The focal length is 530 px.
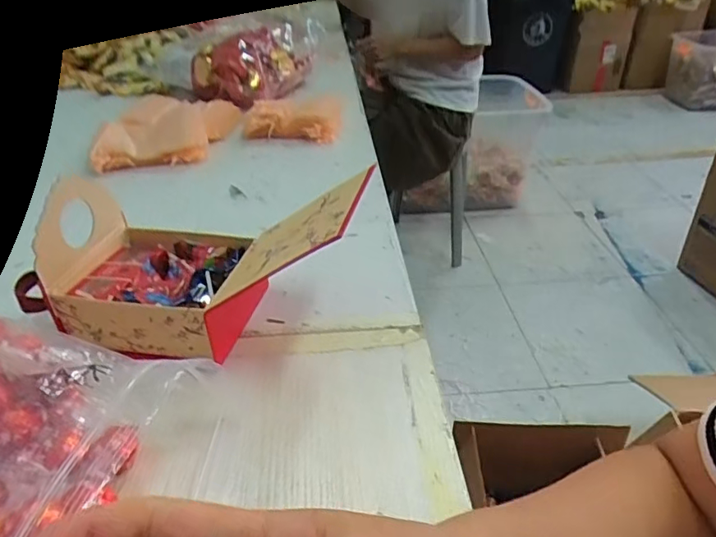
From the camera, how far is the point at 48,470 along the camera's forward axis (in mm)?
322

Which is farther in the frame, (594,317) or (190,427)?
(594,317)

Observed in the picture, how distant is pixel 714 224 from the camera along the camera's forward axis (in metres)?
1.551

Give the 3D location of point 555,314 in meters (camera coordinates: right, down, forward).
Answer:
(0.595, 0.140, 1.589)

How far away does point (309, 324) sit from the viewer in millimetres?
473

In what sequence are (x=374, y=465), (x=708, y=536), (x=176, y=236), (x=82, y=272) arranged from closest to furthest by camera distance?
1. (x=708, y=536)
2. (x=374, y=465)
3. (x=82, y=272)
4. (x=176, y=236)

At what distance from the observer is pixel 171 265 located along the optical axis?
0.479 metres

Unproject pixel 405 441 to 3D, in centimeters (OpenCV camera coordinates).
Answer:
(3.3, 12.2, 37.3)

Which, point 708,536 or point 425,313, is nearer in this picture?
point 708,536

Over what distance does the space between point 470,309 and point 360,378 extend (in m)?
1.241

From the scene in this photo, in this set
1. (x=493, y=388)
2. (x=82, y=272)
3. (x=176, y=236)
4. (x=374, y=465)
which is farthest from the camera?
(x=493, y=388)

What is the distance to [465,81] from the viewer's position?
5.249 feet

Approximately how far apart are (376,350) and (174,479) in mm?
183

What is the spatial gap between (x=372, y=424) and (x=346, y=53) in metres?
1.181

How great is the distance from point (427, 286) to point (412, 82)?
63.1cm

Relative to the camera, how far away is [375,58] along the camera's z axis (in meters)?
1.528

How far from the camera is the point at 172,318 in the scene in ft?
1.347

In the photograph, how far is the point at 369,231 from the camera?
2.005 feet

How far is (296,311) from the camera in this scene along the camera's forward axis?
482 mm

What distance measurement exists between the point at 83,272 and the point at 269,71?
67.8 centimetres

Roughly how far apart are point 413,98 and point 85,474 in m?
1.492

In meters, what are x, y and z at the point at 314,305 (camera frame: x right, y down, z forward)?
(-0.041, 0.034, 0.492)
